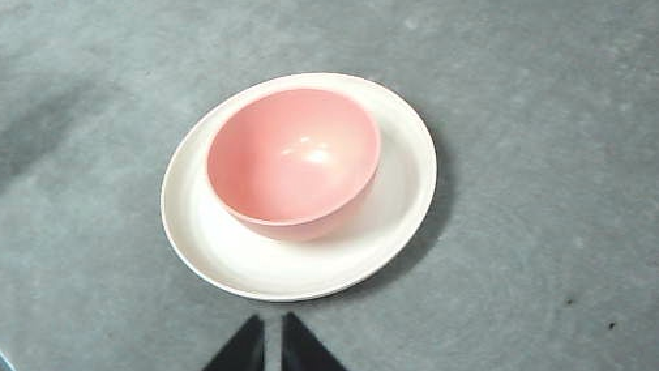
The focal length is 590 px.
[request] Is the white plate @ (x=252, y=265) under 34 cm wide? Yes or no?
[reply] yes
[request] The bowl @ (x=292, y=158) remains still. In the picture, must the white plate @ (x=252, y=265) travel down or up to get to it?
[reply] up
